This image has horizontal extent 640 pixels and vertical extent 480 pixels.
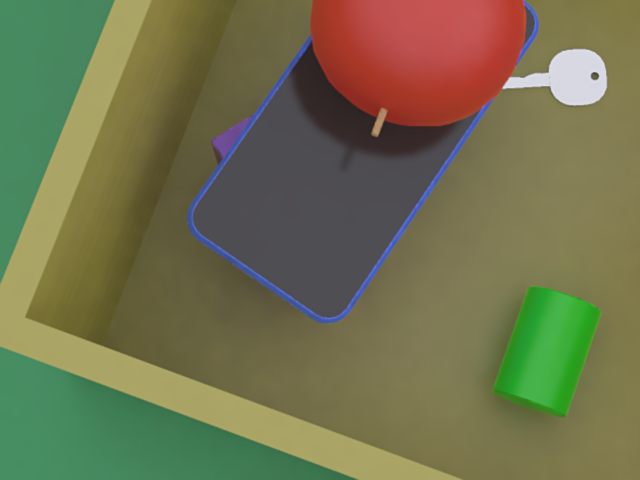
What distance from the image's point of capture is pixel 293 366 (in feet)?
2.083

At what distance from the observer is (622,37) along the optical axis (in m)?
0.658

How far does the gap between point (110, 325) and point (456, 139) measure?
0.176 m

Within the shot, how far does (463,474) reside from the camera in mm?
629

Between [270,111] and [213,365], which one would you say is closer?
[270,111]

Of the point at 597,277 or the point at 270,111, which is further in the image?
the point at 597,277

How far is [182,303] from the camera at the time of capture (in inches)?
25.14

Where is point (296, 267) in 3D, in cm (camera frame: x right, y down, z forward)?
(-0.9, 1.1, 56.2)

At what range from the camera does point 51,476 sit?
0.632m

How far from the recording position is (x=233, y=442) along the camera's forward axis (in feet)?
2.084

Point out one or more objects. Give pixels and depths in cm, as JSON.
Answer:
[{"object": "key", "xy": [569, 78], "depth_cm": 65.2}]

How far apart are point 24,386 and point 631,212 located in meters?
0.278

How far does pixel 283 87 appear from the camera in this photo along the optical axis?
1.864 ft

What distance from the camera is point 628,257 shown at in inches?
25.32

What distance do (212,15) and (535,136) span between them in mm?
154

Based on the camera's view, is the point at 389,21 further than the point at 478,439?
No

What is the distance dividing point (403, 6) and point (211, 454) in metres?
0.233

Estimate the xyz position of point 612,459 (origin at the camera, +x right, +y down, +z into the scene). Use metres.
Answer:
(0.126, 0.095, 0.630)
